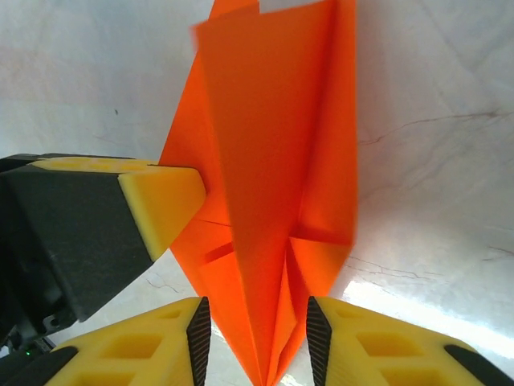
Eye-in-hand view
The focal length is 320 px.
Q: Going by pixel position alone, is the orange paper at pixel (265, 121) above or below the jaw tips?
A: above
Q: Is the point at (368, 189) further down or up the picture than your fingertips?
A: up
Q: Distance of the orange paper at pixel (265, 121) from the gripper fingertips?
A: 6.1 cm
